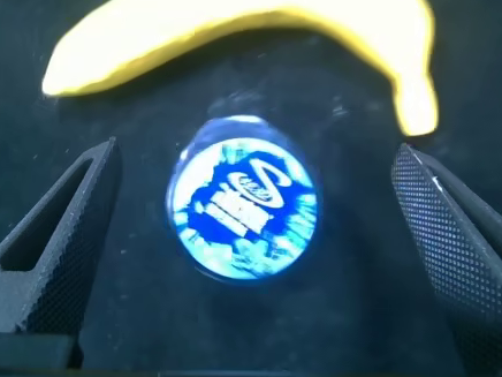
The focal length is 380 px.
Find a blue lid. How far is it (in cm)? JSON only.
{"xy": [240, 194], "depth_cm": 10.6}
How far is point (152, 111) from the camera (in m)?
0.20
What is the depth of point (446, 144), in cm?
17.1
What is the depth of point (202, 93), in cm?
19.1
